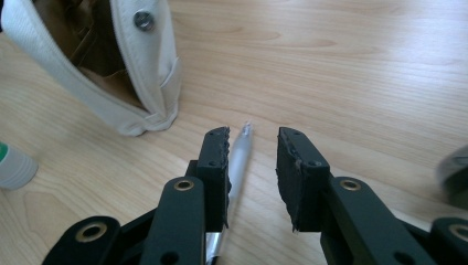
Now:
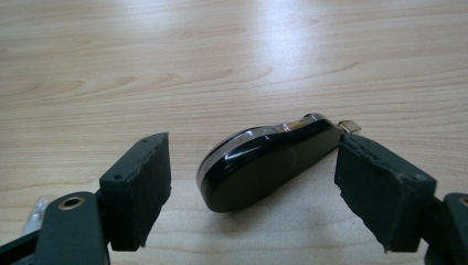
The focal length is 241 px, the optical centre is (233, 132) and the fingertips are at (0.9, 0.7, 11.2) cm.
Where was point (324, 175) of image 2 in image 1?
out of view
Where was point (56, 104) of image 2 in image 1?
[256, 48]
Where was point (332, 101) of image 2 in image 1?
out of view
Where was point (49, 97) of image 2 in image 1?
[249, 41]
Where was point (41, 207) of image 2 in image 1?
[247, 130]
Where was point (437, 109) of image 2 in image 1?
out of view
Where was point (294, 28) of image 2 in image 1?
out of view
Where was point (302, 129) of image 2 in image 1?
out of view
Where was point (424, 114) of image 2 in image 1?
out of view
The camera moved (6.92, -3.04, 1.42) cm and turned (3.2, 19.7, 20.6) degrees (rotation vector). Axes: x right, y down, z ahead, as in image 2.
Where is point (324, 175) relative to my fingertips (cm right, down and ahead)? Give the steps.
Match in image 1: out of view, so can't triangulate
Depth ≈ 13.7 cm
Right of the camera = (x - centre x) × depth / focal length = (324 - 233) × 13.7 / 241 = 5.2 cm
Down from the camera = (y - centre y) × depth / focal length = (175 - 132) × 13.7 / 241 = 2.4 cm
From the fingertips = (right, down, depth) - fingertips = (5.2, 2.4, 13.7) - (0.9, 0.7, 11.2) = (4.3, 1.7, 2.5) cm
Would the fingertips close on that exact spot? no
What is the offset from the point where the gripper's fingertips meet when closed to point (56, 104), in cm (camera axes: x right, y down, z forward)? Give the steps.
Match in image 1: (256, 48)
Lens distortion: small
Without the rotation = (256, 48) rotated by (-3.2, -19.7, -20.6) degrees = (144, 71)
Parallax in x = 144 - 56 = 88 px
Pixels from centre = 144 - 233 = -89 px
Depth = (focal length × move right - pixels from centre × move ahead) / parallax = (241 × 6.92 - (-89) × 1.42) / 88 = (1667.72 - (-126.38)) / 88 = 1794.1 / 88 = 20.4 cm
Right of the camera = (x - centre x) × depth / focal length = (56 - 233) × 20.4 / 241 = -15.0 cm
Down from the camera = (y - centre y) × depth / focal length = (104 - 132) × 20.4 / 241 = -2.4 cm
From the fingertips = (right, down, depth) - fingertips = (-15.0, -2.4, 20.4) - (0.9, 0.7, 11.2) = (-15.9, -3.1, 9.2) cm
Would the fingertips close on that exact spot? no
